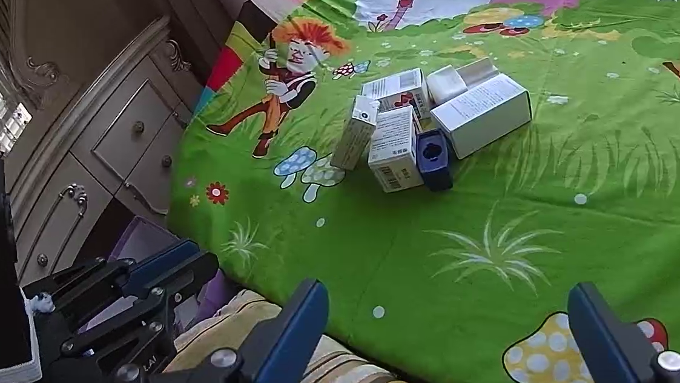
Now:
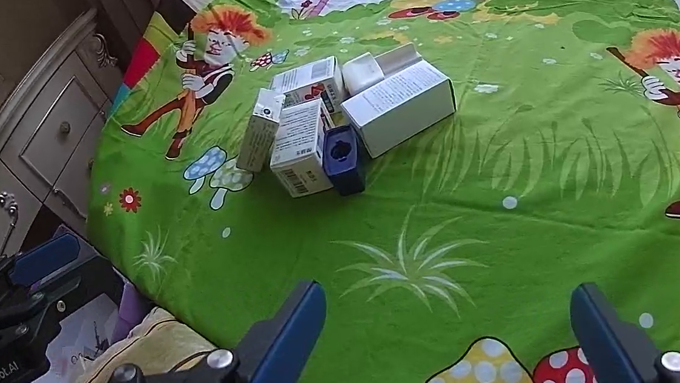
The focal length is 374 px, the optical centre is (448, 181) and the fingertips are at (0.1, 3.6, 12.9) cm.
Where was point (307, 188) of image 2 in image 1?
[401, 184]
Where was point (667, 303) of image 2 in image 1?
out of view
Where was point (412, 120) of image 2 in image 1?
[494, 127]
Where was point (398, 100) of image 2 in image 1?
[482, 109]
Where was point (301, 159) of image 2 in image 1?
[397, 158]
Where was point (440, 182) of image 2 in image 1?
[520, 181]
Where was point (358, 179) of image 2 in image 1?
[448, 177]
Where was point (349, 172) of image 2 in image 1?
[440, 170]
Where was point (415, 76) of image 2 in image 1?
[496, 87]
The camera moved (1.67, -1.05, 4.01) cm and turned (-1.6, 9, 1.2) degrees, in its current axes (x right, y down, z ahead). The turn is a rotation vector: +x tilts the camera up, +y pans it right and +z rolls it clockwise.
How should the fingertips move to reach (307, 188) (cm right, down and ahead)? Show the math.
Match in image 1: (401, 184)
Lens distortion: too large to triangulate
Depth by eye ≈ 27.8 cm
Right of the camera ≈ -11.0 cm
Down from the camera ≈ 0.5 cm
From the fingertips = (right, down, depth) − fingertips = (-11.0, 0.5, 27.8) − (0.1, 3.6, 12.9) = (-11.1, -3.1, 14.9) cm
Between the fingers? no
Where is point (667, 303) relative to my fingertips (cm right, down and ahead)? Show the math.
Match in image 1: out of view, so can't triangulate
Depth by eye ≈ 19.3 cm
Right of the camera ≈ 13.5 cm
Down from the camera ≈ 7.5 cm
From the fingertips = (right, down, depth) − fingertips = (13.5, 7.5, 19.3) − (0.1, 3.6, 12.9) = (13.4, 3.9, 6.4) cm
Between the fingers? no
